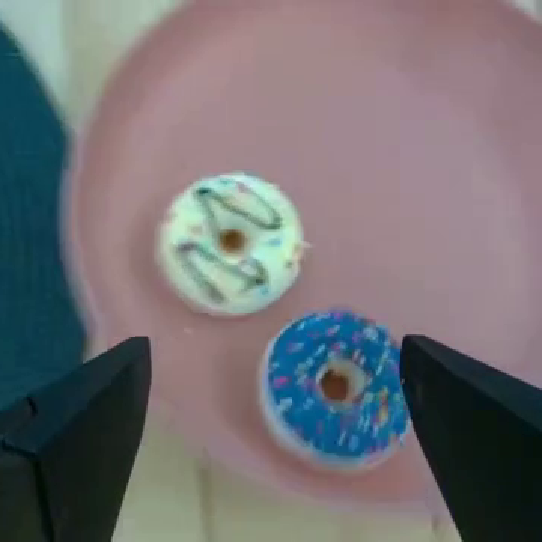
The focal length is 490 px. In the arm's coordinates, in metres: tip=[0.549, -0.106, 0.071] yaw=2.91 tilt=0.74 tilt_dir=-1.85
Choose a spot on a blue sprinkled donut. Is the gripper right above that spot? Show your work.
Blue sprinkled donut: at (334, 383)
Spot straight below the gripper: (266, 387)
Error right in the image ≈ 0.020 m
Error up in the image ≈ 0.001 m
Image right, in the arm's axes = (cos(yaw), sin(yaw)) = (cos(2.91), sin(2.91)) = (-0.973, 0.230)
Image up, in the arm's axes = (-sin(yaw), cos(yaw)) = (-0.230, -0.973)
Move = error right × image right + error up × image up = 0.020 × (-0.973, 0.230) + 0.001 × (-0.230, -0.973) = (-0.020, 0.004) m
Goal = tip + move = (0.549, -0.106) + (-0.020, 0.004) = (0.529, -0.102) m
Length of the move = √((-0.020)² + 0.004²) = 0.02040 m
Lined up (within 0.02 m)? 0.02040 ≥ 0.02, so no
